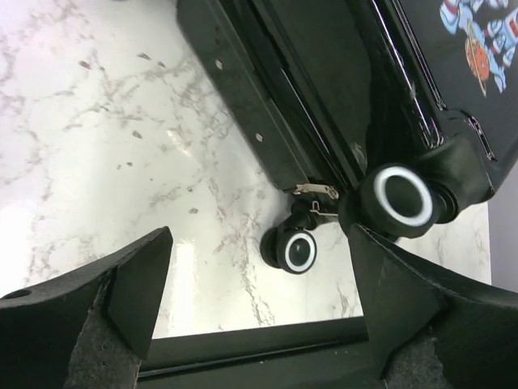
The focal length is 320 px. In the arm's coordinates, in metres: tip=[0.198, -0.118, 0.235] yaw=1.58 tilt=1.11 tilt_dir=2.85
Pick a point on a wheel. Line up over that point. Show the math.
Wheel: at (295, 253)
Going straight down, the gripper lands at: (155, 239)
Error right in the picture ~ 0.154 m
Error up in the picture ~ -0.015 m
Picture right, in the arm's axes = (cos(yaw), sin(yaw)) = (cos(1.58), sin(1.58)) = (-0.009, 1.000)
Picture up, in the arm's axes = (-sin(yaw), cos(yaw)) = (-1.000, -0.009)
Move = error right * picture right + error up * picture up = 0.154 * (-0.009, 1.000) + (-0.015) * (-1.000, -0.009) = (0.014, 0.154) m
Goal = tip + move = (0.198, -0.118) + (0.014, 0.154) = (0.212, 0.036) m
Distance to move = sqrt(0.014**2 + 0.154**2) = 0.155 m
Already lined up (within 0.02 m)? 0.155 >= 0.02, so no
